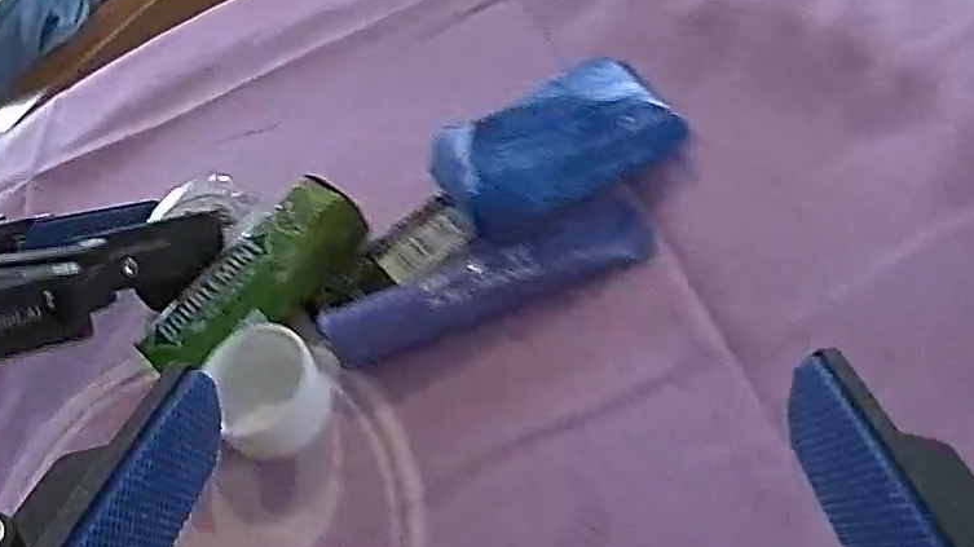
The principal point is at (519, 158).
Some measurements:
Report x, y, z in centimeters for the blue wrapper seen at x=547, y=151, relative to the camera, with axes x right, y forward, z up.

(1.2, 23.9, 0.2)

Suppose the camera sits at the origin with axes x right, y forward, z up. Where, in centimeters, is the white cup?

(-6.6, 21.4, -6.6)

